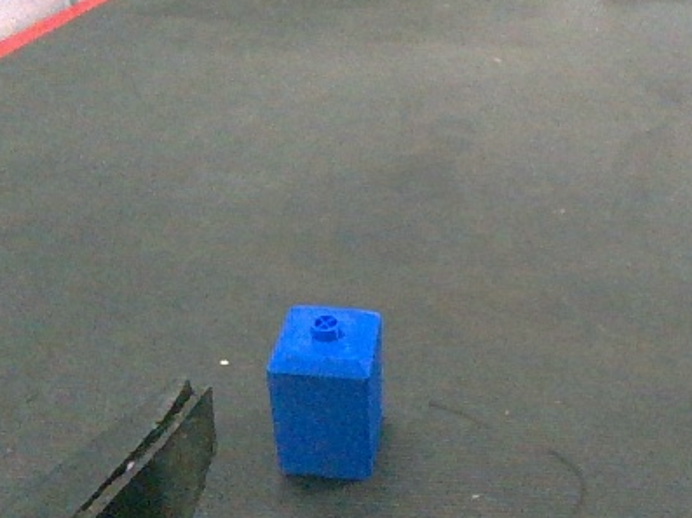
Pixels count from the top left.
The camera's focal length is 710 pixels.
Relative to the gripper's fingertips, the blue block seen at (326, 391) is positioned 0.060m to the left, 0.151m down and 0.157m forward.
